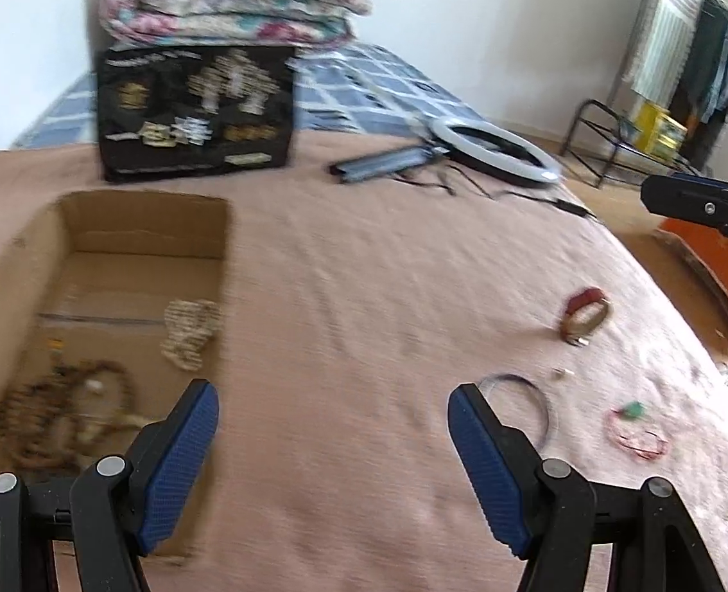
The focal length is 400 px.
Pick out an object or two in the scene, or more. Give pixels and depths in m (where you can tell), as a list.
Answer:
- black snack bag (197, 114): 0.366 m
- white pearl bracelet (190, 330)
- shallow cardboard box (72, 227): 0.268 m
- red-brown bangle (585, 313)
- green bead (634, 411): 0.300 m

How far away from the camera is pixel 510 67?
163.0 cm

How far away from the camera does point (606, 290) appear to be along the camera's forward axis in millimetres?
428

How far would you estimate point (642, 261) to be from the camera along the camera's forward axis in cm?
124.3

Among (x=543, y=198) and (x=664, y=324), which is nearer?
(x=664, y=324)

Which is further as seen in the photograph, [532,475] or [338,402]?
[338,402]

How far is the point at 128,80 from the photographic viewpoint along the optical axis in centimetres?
30.9

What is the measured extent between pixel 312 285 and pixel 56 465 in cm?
23.7

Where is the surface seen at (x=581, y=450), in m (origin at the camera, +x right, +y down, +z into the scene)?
(0.176, 0.123, 0.264)

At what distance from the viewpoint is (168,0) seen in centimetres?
70.2

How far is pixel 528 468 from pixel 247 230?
0.334 meters

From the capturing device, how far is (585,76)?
67.94 inches

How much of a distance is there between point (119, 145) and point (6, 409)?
0.957ft

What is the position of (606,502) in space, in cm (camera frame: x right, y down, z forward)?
(5.5, 4.5, 6.6)

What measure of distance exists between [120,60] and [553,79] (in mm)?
2118

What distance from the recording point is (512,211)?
509 millimetres

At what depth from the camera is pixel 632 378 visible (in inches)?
13.07

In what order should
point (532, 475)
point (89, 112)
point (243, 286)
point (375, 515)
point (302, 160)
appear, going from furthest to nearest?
1. point (89, 112)
2. point (302, 160)
3. point (243, 286)
4. point (375, 515)
5. point (532, 475)
